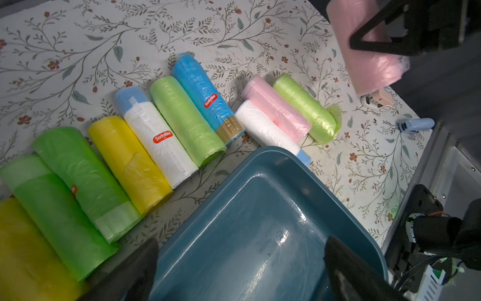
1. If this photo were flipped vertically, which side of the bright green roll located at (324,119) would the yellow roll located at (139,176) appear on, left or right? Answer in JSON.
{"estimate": "left"}
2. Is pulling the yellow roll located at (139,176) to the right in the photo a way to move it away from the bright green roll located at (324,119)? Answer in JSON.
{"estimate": "no"}
